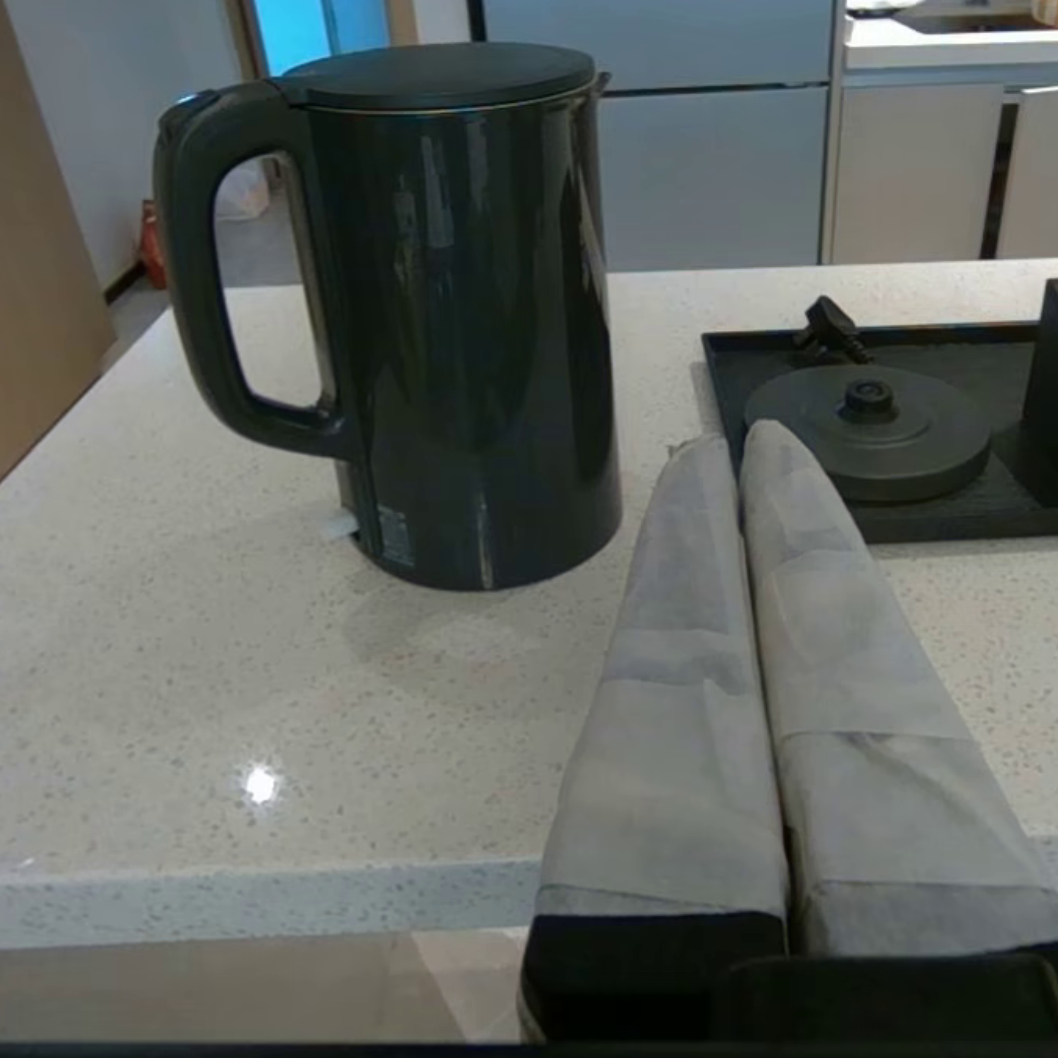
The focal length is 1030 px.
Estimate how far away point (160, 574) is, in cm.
52.1
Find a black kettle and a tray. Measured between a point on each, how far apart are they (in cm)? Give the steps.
Black kettle: pixel (435, 135), depth ≈ 38.9 cm
Tray: pixel (1019, 502), depth ≈ 55.7 cm
Difference across the image ≈ 31.3 cm
Depth difference = 55.7 - 38.9 = 16.8 cm
Total distance = √(difference across the image² + depth difference²) = √(31.3² + 16.8²) = 35.5 cm
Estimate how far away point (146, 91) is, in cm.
404.9
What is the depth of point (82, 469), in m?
0.613
